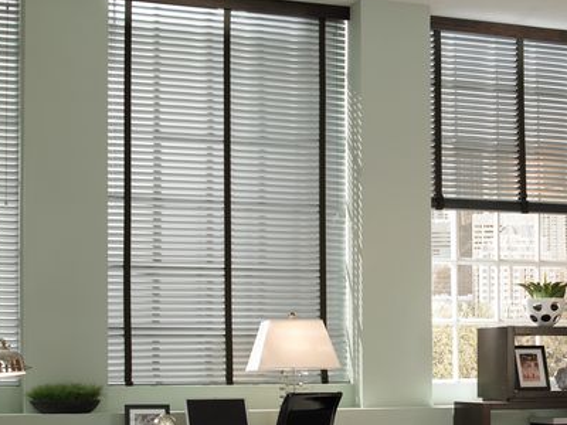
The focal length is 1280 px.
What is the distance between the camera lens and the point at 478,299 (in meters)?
8.13

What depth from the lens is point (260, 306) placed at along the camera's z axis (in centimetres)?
764

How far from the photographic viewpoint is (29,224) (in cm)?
708

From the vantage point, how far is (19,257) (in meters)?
7.23

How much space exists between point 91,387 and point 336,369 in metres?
1.37

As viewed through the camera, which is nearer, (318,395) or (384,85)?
(318,395)

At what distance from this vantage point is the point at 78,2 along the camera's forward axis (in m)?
7.26

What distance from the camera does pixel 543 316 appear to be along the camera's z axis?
7.63 m

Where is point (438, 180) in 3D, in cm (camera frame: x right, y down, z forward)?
(98, -20, 806)

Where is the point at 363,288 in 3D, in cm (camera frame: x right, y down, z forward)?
(48, 45, 761)

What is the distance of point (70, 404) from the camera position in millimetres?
6902

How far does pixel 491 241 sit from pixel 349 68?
4.79ft

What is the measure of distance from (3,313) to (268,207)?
65.1 inches

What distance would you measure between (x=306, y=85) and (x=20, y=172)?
5.98 feet

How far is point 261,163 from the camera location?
771 centimetres

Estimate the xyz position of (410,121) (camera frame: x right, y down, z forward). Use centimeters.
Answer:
(78, -56, 781)

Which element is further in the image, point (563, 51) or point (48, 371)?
point (563, 51)

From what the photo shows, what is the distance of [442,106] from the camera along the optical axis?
26.8ft

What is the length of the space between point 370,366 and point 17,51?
8.96ft

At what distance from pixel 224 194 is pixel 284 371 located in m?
1.10

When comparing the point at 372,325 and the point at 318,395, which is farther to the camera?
the point at 372,325
